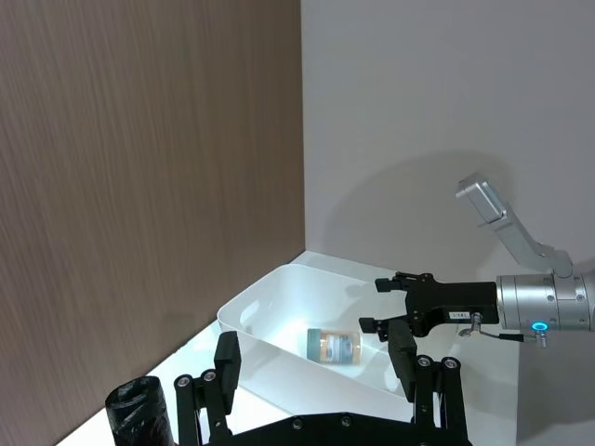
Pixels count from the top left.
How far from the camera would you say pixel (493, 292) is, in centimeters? 38.9 centimeters
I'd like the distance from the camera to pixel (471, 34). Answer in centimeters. 62.0 centimeters
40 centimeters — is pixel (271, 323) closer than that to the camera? Nope
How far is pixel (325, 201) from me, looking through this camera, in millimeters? 881 millimeters
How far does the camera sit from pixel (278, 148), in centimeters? 77.0 centimeters
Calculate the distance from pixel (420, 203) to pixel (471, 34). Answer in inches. 12.7 inches
